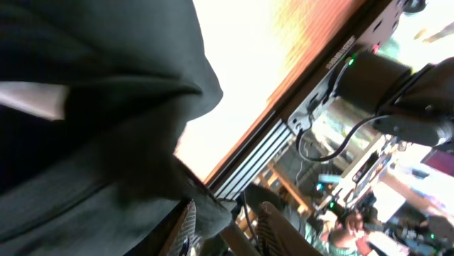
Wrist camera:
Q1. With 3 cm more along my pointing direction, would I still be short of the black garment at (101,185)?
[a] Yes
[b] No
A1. [a] Yes

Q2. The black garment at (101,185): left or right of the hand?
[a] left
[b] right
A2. [a] left

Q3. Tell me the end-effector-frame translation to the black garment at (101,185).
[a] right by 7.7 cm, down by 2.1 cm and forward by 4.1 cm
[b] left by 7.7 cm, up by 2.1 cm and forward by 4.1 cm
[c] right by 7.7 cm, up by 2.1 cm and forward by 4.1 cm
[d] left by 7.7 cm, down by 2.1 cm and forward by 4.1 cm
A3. [d] left by 7.7 cm, down by 2.1 cm and forward by 4.1 cm

